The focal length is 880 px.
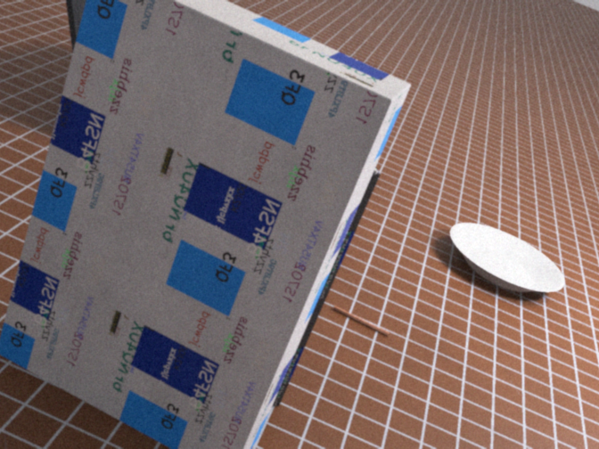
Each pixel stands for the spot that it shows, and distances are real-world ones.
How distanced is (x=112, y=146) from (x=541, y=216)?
3.126 ft

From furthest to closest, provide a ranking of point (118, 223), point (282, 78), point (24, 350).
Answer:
point (24, 350)
point (118, 223)
point (282, 78)

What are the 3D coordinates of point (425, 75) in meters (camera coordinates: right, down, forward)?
(0.280, -0.332, 1.944)

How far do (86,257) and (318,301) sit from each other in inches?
6.97

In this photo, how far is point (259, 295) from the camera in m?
0.56

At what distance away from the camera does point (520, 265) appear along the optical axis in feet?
3.76

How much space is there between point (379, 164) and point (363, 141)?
81.2 centimetres

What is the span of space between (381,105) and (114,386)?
0.28 meters

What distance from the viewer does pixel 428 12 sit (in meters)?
2.71

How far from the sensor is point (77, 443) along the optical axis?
1.951ft

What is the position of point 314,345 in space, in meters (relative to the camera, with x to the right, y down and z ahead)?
(0.014, 0.111, 0.808)

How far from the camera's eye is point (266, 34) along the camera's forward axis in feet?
1.71

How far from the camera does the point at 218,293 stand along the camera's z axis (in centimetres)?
56.8

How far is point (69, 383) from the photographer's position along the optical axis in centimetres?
63.1

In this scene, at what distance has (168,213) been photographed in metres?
0.56

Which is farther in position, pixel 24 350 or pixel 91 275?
pixel 24 350

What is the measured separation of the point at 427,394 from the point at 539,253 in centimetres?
42.4

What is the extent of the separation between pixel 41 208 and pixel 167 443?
0.19 metres

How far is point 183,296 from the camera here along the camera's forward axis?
1.895 ft

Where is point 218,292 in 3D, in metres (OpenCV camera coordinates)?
(-0.052, 0.044, 0.568)

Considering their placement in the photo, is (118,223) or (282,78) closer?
(282,78)

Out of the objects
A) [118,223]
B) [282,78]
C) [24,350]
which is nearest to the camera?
[282,78]
